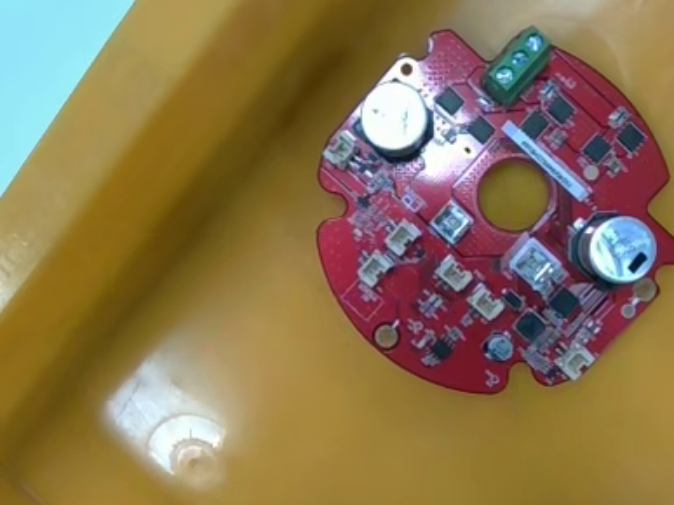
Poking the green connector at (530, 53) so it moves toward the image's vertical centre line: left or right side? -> right
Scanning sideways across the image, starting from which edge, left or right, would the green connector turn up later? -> left
